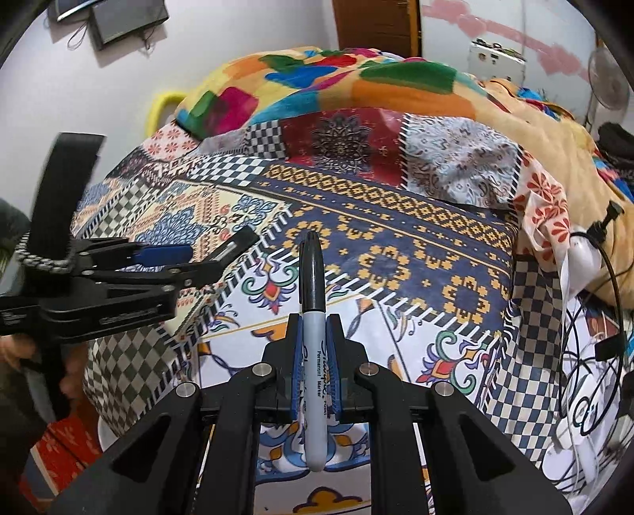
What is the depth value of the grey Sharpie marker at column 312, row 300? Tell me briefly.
Its depth is about 0.122 m.
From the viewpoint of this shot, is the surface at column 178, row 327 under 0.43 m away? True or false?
true
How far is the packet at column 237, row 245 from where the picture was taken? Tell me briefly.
Close to 0.219 m.
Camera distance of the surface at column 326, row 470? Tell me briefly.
0.109 m, roughly.
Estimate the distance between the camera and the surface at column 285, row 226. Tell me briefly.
It's 0.227 m away.
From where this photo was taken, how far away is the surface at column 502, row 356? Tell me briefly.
Around 0.145 m.
